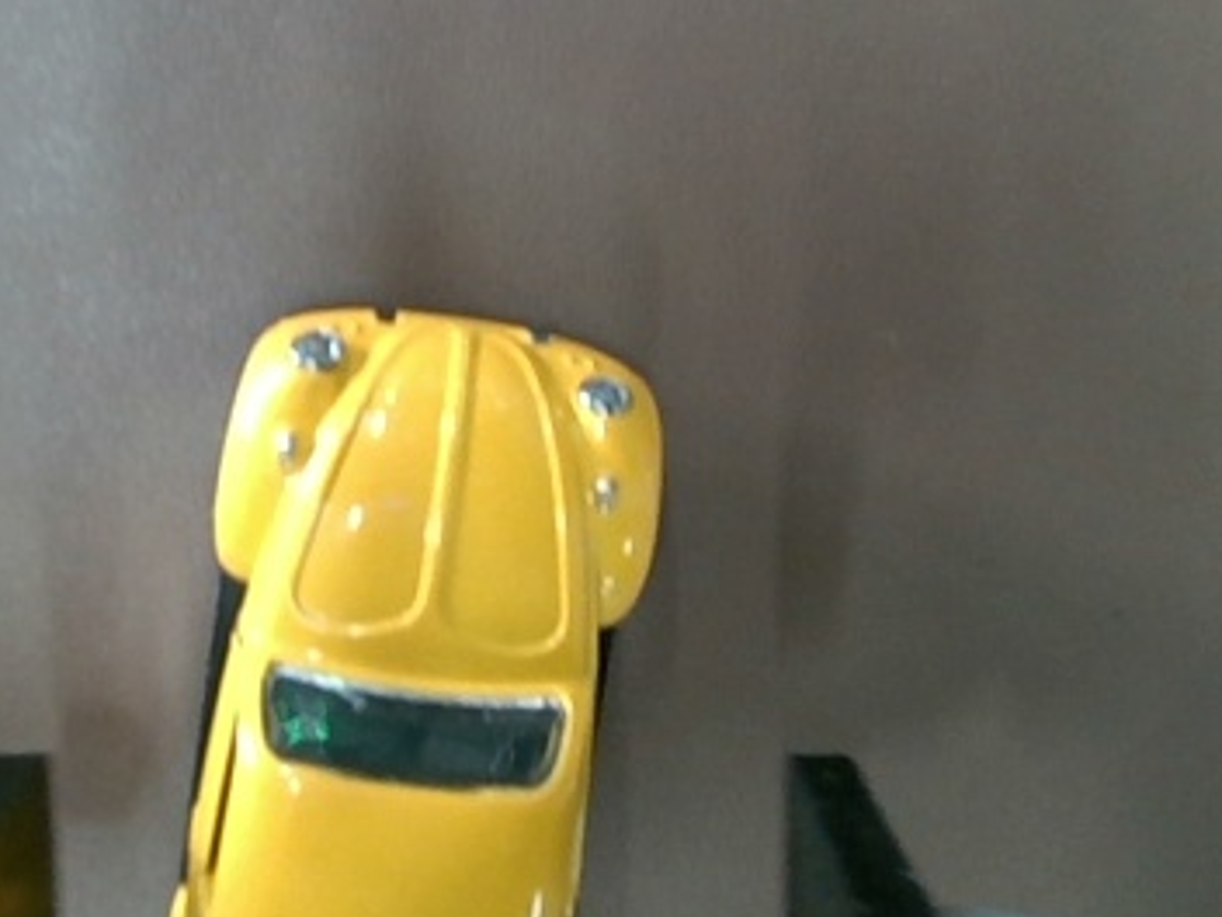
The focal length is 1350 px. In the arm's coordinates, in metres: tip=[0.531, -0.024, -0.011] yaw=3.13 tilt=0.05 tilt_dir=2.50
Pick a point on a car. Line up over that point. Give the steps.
Car: pixel (421, 752)
Where the gripper would land: (422, 788)
Offset right in the image ≈ 0.001 m
Offset up in the image ≈ 0.021 m
Image right, in the arm's axes = (cos(yaw), sin(yaw)) = (cos(3.13), sin(3.13)) = (-1.000, 0.012)
Image up, in the arm's axes = (-sin(yaw), cos(yaw)) = (-0.012, -1.000)
Move = offset right × image right + offset up × image up = 0.001 × (-1.000, 0.012) + 0.021 × (-0.012, -1.000) = (-0.001, -0.021) m
New position = tip + move = (0.531, -0.024) + (-0.001, -0.021) = (0.530, -0.045) m
Distance to move = √((-0.001)² + (-0.021)²) = 0.021 m
Already lined up (within 0.02 m)? 0.021 ≥ 0.02, so no
